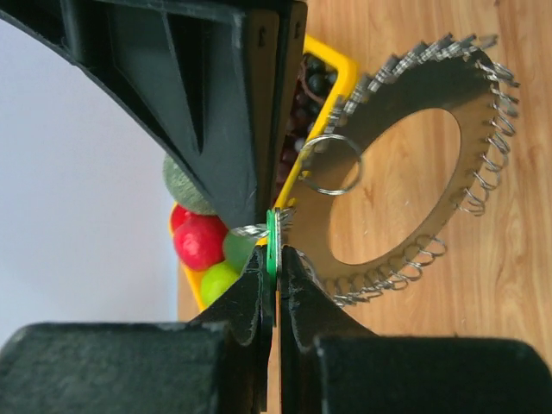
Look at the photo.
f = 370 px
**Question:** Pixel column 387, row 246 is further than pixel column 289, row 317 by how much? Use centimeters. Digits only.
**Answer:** 26.2

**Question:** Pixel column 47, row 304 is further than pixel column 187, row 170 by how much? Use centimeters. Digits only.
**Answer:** 50.7

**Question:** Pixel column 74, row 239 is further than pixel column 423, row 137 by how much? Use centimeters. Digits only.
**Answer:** 35.7

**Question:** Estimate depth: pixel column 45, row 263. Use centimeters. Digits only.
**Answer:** 64.8

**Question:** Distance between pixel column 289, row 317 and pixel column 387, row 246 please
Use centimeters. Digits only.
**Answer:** 28.1

